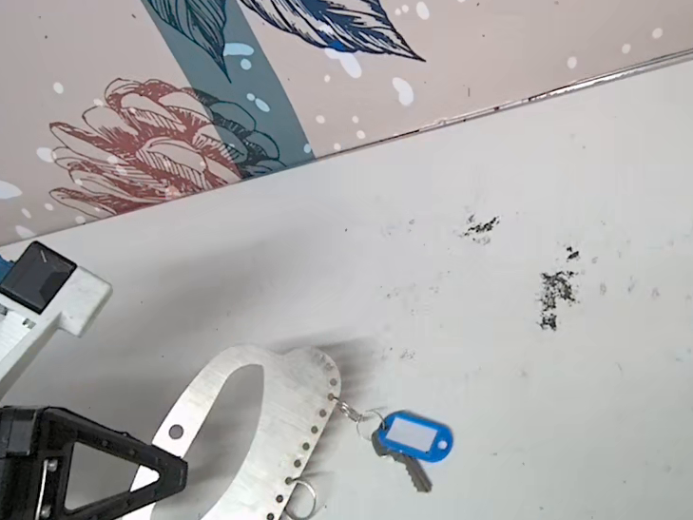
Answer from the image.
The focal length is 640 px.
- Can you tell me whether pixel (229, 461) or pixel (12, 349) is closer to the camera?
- pixel (12, 349)
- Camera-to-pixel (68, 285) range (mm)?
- about 380mm
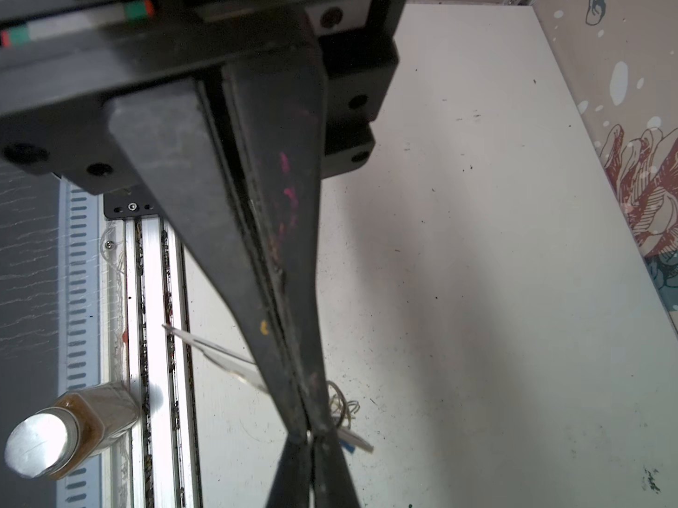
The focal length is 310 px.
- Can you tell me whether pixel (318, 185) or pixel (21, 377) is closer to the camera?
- pixel (318, 185)
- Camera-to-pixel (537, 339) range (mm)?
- about 471mm
